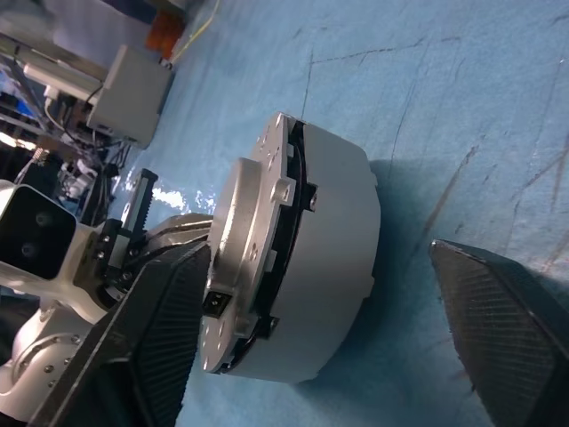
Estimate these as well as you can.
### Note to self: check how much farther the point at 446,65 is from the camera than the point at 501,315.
Around 5.9 centimetres

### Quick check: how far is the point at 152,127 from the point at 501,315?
Around 75.9 centimetres

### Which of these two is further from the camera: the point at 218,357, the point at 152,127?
The point at 152,127

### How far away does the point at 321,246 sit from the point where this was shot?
Around 9.6 centimetres

